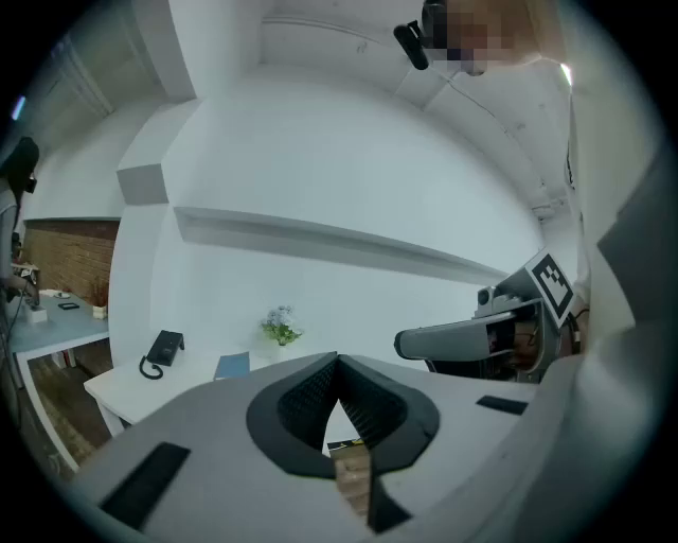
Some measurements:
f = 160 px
> Which object has the greater depth, the spot at pixel (292, 241) or the spot at pixel (288, 308)?
the spot at pixel (292, 241)
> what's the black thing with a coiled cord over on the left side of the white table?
it's a black desk telephone.
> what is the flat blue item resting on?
the flat blue item is on the white table.
> How far from the camera would you say the notebook located at (233, 365) is?
58.8 cm
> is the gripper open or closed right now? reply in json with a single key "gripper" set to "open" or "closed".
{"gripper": "closed"}
